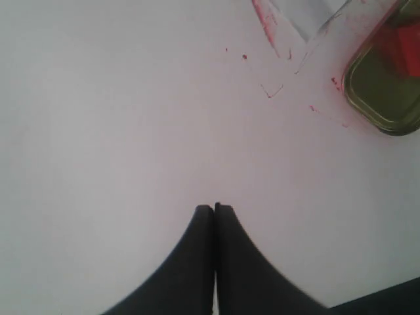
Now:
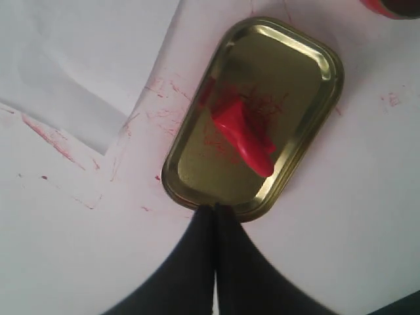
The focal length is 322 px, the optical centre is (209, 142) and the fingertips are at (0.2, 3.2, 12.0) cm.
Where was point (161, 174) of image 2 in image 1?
[340, 76]
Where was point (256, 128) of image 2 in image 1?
out of view
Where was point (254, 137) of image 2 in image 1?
out of view
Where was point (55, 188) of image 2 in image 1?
[248, 69]
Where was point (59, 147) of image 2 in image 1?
[267, 30]
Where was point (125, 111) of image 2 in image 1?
[333, 8]
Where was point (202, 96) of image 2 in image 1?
[394, 12]
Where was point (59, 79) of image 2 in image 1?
out of view
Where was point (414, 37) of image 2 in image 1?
out of view
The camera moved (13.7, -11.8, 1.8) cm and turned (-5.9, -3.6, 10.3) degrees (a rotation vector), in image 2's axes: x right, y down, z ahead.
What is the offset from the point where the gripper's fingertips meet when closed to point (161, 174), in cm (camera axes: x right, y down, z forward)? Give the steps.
In image 1: (340, 76)
Lens distortion: small
Without the rotation = (340, 76) rotated by (5.9, 3.6, -10.3) degrees = (351, 12)
Shift in x = 351 - 161 = 190 px
Pixels from centre = 351 - 209 = 142 px
Depth = (focal length · move right - pixels from centre · move ahead) / shift = (322 · 13.7 - 142 · 1.8) / 190 = (4411.4 - 255.6) / 190 = 4155.8 / 190 = 21.9 cm
Right of the camera = (x - centre x) · depth / focal length = (161 - 209) · 21.9 / 322 = -3.3 cm
Down from the camera = (y - centre y) · depth / focal length = (174 - 142) · 21.9 / 322 = 2.2 cm
From the fingertips = (right, down, depth) - fingertips = (-3.3, 2.2, 21.9) - (0.2, 3.2, 12.0) = (-3.5, -1.0, 9.9) cm
Would the fingertips close on that exact spot? no
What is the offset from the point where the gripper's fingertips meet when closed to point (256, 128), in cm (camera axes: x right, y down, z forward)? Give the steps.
In image 1: out of view, so can't triangulate
Depth ≈ 21.1 cm
Right of the camera = (x - centre x) · depth / focal length = (256 - 209) · 21.1 / 322 = 3.1 cm
Down from the camera = (y - centre y) · depth / focal length = (128 - 142) · 21.1 / 322 = -0.9 cm
From the fingertips = (right, down, depth) - fingertips = (3.1, -0.9, 21.1) - (0.2, 3.2, 12.0) = (2.9, -4.1, 9.1) cm
Would the fingertips close on that exact spot? no
